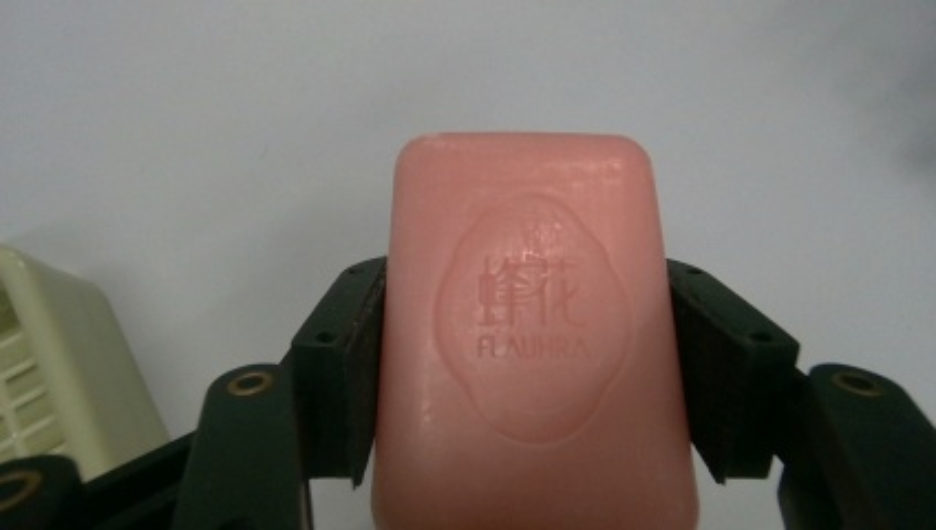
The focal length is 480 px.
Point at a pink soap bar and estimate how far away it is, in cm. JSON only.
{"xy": [535, 431], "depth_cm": 6.6}
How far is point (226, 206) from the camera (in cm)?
18.1
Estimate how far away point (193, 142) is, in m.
0.192
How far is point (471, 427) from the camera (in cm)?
6.7
